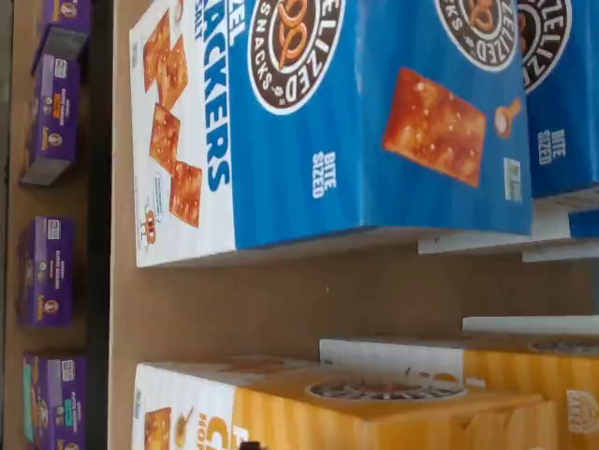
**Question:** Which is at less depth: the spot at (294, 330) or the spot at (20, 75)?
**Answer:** The spot at (294, 330)

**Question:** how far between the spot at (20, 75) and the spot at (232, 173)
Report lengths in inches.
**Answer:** Roughly 33.6 in

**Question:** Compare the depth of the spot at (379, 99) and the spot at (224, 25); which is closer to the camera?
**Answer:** The spot at (379, 99)

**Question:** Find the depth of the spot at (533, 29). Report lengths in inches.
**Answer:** Roughly 9.5 in

